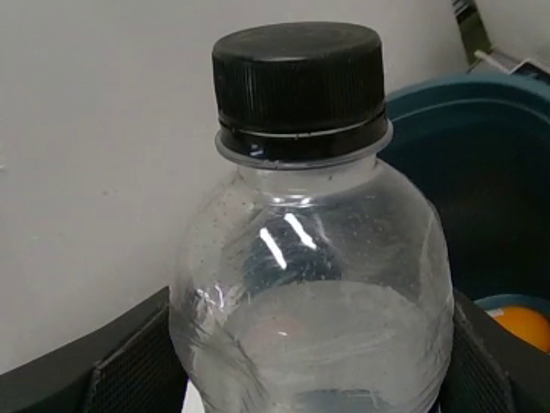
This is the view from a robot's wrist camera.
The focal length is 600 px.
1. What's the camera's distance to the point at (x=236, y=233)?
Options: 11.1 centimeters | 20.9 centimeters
11.1 centimeters
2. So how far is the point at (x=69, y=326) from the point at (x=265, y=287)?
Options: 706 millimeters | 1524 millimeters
706 millimeters
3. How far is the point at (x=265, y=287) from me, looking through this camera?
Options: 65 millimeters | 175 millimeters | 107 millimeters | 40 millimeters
107 millimeters
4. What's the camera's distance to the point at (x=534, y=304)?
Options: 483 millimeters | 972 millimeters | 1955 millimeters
483 millimeters
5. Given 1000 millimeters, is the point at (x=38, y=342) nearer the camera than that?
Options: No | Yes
Yes
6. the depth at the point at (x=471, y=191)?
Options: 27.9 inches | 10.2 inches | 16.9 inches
16.9 inches
